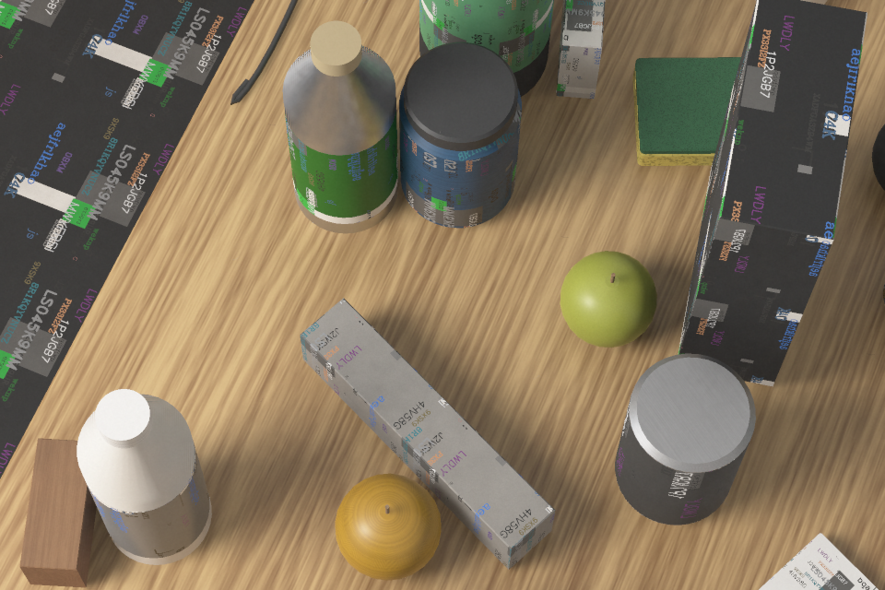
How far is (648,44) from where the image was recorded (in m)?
1.482

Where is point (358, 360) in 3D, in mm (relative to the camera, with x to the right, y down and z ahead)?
(-52, 41, 1341)

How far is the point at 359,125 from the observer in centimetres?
129.9

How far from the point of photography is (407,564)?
1291 millimetres

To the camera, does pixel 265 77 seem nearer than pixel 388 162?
No

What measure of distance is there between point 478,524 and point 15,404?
3.414 feet

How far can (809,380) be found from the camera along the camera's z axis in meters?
1.385

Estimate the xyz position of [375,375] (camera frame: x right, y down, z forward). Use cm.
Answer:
(-4.1, 5.0, 133.7)

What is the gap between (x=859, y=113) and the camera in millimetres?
1462

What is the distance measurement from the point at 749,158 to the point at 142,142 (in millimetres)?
1275

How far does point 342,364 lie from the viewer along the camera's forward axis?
1.340 metres

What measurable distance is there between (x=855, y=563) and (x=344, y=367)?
1.111 ft

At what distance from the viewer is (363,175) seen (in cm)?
135.2

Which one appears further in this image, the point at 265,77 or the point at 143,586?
the point at 265,77

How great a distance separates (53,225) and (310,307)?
38.79 inches

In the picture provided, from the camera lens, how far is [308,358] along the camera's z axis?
1.373m

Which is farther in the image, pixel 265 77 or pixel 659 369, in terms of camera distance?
pixel 265 77

